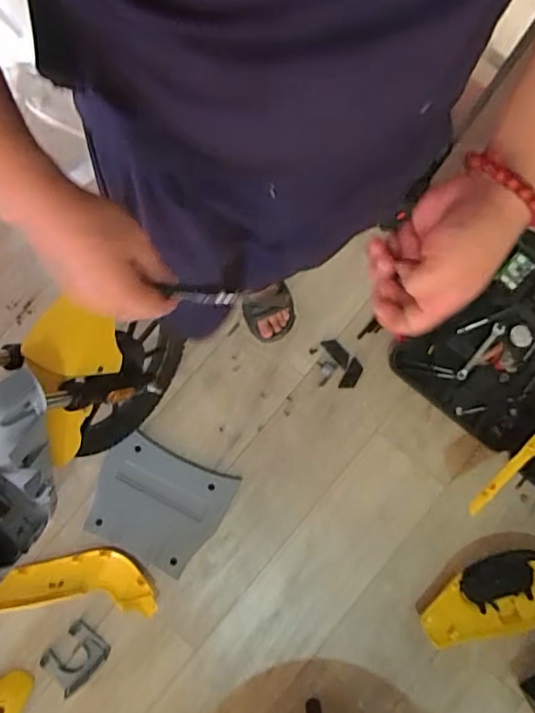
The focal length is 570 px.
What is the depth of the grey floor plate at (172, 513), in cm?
127.8
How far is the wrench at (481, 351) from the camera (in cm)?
131.2
